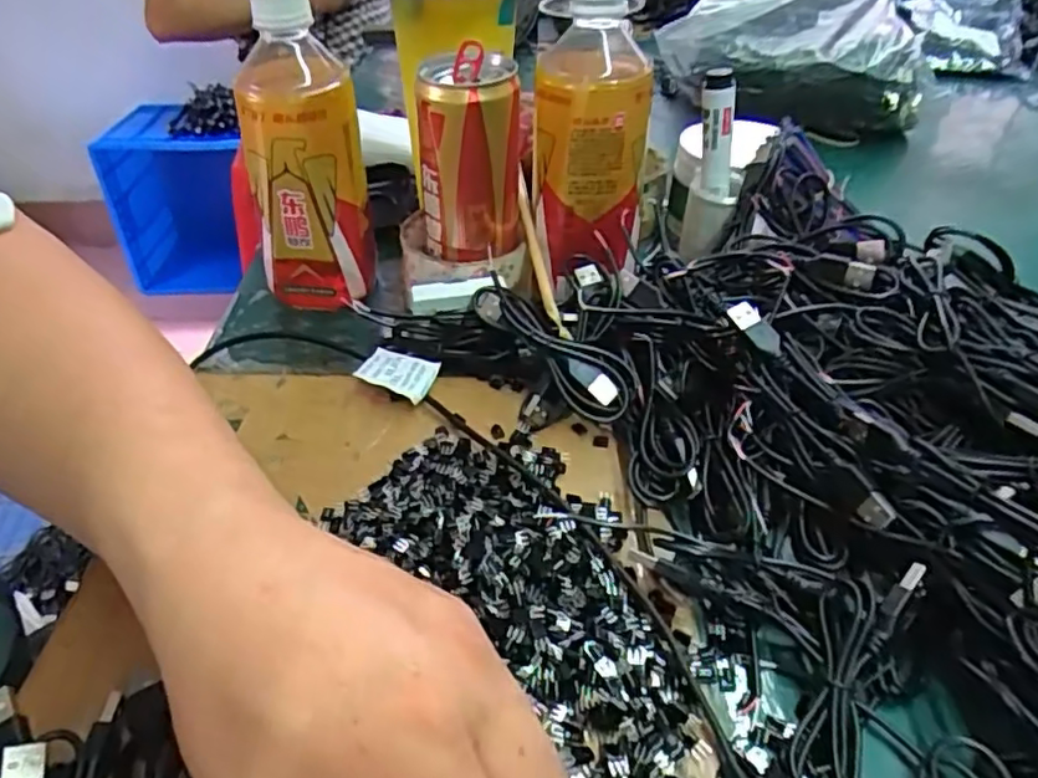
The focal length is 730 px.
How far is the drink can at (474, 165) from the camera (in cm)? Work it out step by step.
Endpoints: (468, 41), (467, 262)
Actual span ~ 12.7 cm
Span in the image = sqrt((468 - 467)**2 + (262 - 41)**2) = 221 px
Depth = focal length * actual span / span in the image = 730 * 12.7 / 221 = 42.0 cm
